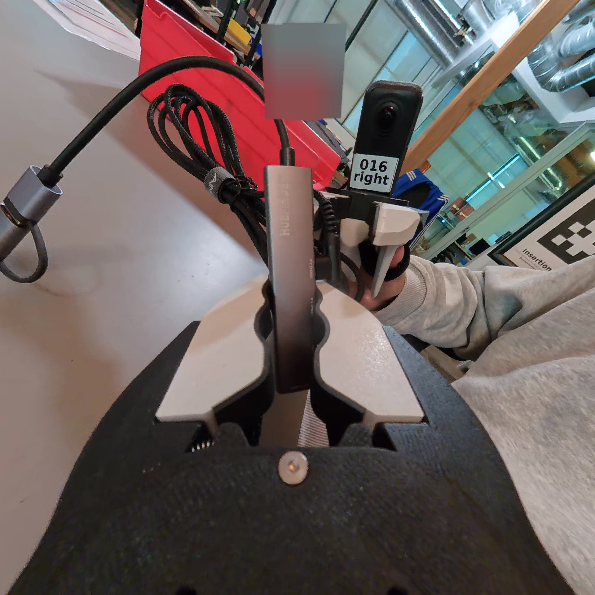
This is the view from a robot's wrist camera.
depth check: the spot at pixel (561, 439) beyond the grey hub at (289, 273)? Yes.
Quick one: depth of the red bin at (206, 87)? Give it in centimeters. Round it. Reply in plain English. Looks like 32 centimeters.
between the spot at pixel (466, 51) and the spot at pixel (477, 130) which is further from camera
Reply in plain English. The spot at pixel (477, 130).
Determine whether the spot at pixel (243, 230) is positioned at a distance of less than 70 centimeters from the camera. Yes.
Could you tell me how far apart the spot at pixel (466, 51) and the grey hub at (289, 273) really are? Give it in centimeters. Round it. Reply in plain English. It comes to 585 centimeters.
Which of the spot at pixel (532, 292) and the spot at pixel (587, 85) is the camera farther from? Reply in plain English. The spot at pixel (587, 85), by depth.
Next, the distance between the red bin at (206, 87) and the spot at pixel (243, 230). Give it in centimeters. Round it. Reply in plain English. The distance is about 20 centimeters.
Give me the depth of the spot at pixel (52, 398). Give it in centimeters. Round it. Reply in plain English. Estimated at 11 centimeters.
